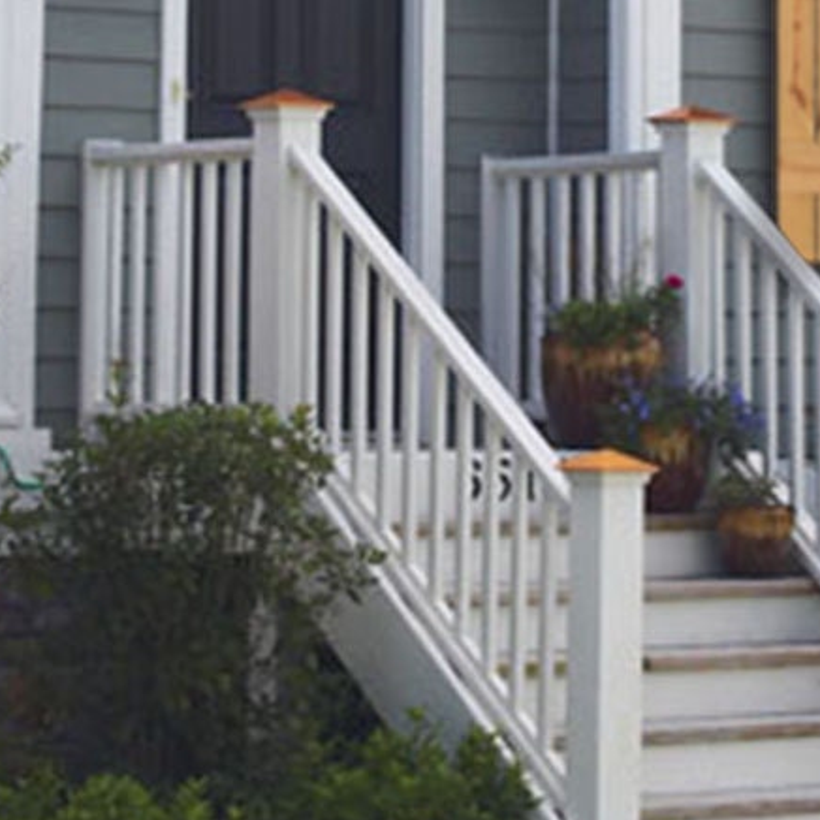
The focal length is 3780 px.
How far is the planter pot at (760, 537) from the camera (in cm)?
1111.7
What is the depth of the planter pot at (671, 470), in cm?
1126.6
